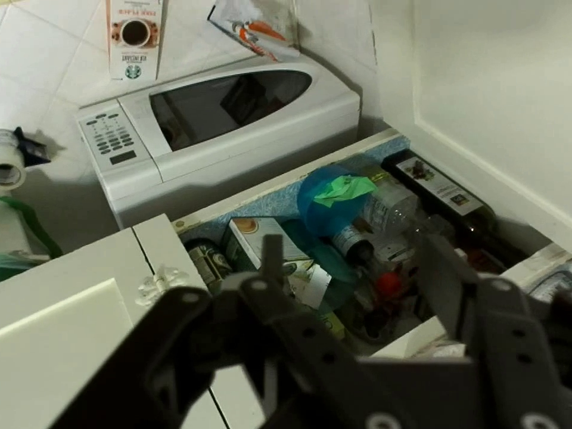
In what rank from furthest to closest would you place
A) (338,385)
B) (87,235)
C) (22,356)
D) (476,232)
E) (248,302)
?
(87,235), (476,232), (22,356), (248,302), (338,385)

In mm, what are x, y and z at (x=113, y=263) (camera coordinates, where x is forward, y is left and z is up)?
(578, 231, -65)

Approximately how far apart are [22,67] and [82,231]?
1.292ft

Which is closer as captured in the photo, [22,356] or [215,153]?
[22,356]

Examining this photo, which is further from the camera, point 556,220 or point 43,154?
point 43,154

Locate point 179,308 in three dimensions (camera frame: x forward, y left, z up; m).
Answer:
(0.110, 0.027, -0.024)

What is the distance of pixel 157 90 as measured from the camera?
84.6cm

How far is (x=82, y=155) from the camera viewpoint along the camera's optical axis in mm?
863

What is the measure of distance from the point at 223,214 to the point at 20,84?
41.8 centimetres

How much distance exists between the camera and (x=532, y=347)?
0.093 meters

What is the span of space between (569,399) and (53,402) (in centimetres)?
52.0

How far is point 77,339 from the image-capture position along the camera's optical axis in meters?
0.513

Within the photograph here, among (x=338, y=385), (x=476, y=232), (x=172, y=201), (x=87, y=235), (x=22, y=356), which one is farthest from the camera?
(x=87, y=235)

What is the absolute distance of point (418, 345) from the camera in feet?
1.513

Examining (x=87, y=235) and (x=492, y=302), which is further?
(x=87, y=235)

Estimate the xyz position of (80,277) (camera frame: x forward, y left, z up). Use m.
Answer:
(0.565, 0.270, -0.083)

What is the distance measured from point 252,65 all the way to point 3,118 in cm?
47.4

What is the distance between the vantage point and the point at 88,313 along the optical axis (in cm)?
53.5

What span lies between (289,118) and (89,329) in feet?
1.576

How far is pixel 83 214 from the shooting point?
3.128ft

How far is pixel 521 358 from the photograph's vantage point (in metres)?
0.089

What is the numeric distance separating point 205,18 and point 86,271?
527mm

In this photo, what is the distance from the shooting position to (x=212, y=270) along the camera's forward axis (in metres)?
0.620
